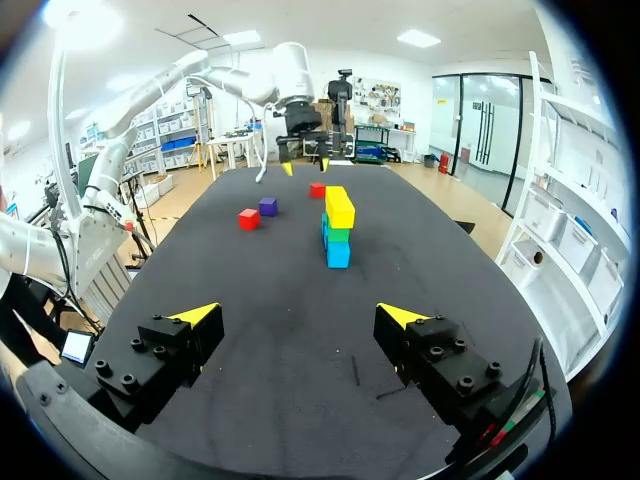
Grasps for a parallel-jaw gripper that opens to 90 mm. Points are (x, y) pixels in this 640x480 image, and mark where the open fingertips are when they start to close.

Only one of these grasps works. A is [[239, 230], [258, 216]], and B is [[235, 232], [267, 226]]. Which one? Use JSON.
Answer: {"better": "A", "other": "slips"}

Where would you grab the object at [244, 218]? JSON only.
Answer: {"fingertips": [[235, 225], [265, 220]]}

